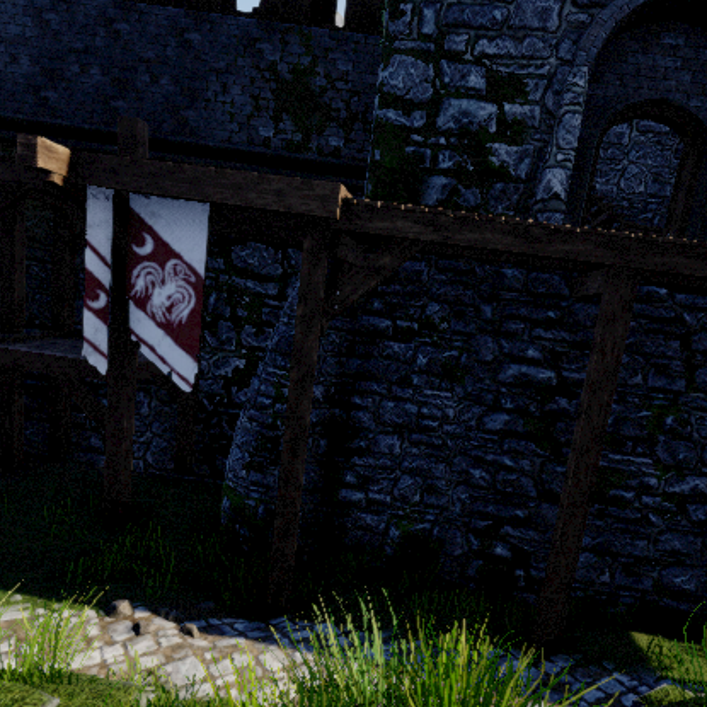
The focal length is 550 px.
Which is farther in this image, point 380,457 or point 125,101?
point 125,101

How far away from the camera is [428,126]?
9846mm

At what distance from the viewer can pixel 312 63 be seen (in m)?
12.2

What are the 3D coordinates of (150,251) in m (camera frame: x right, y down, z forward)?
(-2.82, -1.39, 8.18)

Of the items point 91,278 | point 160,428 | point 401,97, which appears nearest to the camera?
point 91,278

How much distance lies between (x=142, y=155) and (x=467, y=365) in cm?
646

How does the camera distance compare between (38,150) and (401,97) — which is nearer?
(38,150)

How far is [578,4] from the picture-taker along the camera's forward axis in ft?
30.3

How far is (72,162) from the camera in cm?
788

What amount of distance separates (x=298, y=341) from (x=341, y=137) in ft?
21.1

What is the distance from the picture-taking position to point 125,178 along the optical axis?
7.75 m

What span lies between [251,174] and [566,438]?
6357mm

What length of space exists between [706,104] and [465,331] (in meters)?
5.90

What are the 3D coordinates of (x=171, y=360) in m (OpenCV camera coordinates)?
(-2.64, 0.15, 8.30)

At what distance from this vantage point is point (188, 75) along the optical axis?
1248cm

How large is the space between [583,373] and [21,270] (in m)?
11.3

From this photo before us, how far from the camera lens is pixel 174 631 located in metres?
6.97

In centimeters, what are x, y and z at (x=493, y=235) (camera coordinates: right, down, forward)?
(180, -146, 698)

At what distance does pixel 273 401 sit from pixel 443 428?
117 inches

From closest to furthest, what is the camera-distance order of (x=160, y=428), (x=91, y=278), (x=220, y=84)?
(x=91, y=278) → (x=220, y=84) → (x=160, y=428)

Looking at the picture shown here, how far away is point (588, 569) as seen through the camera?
28.3ft

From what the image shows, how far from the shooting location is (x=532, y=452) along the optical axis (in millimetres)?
8991
